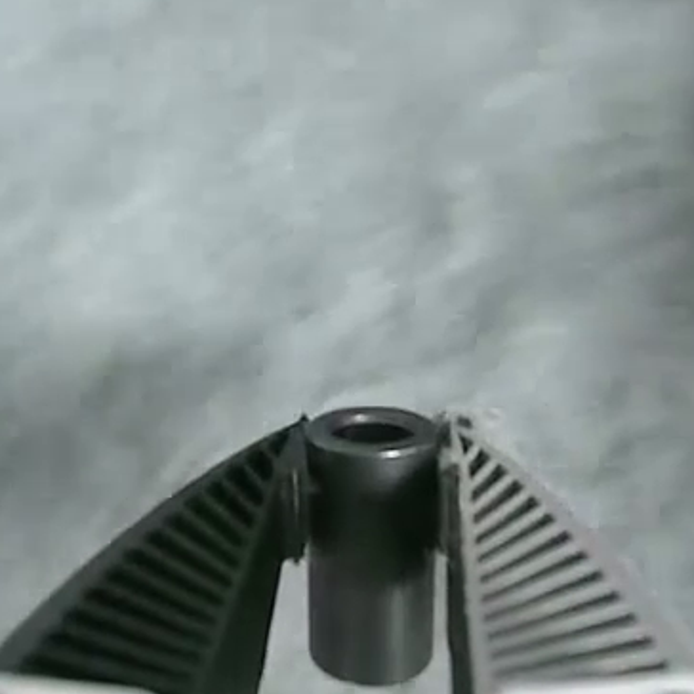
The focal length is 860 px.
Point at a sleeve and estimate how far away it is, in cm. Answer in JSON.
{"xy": [370, 567], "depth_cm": 12.6}
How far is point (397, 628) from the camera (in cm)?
13.0
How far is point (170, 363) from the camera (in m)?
0.232
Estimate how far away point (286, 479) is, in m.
0.121
